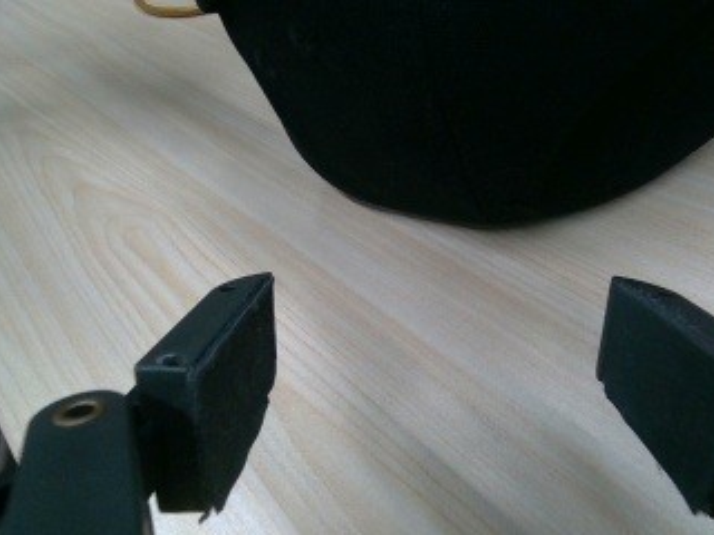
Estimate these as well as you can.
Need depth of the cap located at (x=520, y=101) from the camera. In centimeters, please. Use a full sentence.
The cap located at (x=520, y=101) has a depth from the camera of 11.4 cm.
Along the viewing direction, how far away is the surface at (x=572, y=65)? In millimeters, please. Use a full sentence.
The distance from the camera to the surface at (x=572, y=65) is 107 mm.
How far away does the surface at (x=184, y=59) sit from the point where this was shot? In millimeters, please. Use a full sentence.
Seen from the camera, the surface at (x=184, y=59) lies at a depth of 291 mm.
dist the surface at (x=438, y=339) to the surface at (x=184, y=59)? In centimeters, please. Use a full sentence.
The real-world distance between the surface at (x=438, y=339) and the surface at (x=184, y=59) is approximately 24.3 cm.
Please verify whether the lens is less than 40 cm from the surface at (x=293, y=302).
yes
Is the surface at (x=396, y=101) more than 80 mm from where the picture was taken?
yes
